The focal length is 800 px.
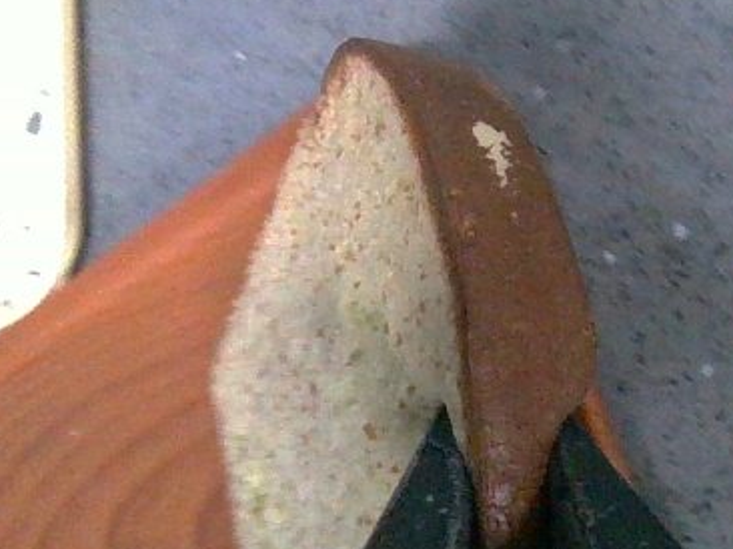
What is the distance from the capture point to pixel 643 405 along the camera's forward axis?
168 millimetres

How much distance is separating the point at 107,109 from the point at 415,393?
0.829 feet

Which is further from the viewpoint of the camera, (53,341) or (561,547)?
(53,341)

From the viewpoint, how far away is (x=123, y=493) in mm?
273

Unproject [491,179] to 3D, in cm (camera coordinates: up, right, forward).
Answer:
(1.2, 1.6, 9.9)

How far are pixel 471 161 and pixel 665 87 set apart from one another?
96 millimetres

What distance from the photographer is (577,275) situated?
98 mm

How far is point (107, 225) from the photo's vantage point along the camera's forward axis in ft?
1.011

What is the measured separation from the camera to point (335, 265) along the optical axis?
0.150 metres

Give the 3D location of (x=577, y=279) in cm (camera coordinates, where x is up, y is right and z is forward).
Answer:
(-0.1, 2.6, 9.8)

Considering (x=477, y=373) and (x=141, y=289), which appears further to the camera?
(x=141, y=289)

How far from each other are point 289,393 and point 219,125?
0.121m

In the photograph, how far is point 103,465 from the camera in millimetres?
283

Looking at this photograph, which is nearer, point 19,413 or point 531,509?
point 531,509

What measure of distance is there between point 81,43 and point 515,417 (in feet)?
1.018

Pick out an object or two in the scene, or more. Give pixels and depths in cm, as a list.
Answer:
- slice (381,343): 12.3 cm

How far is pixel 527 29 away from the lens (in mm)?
200

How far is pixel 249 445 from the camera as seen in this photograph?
0.219 metres
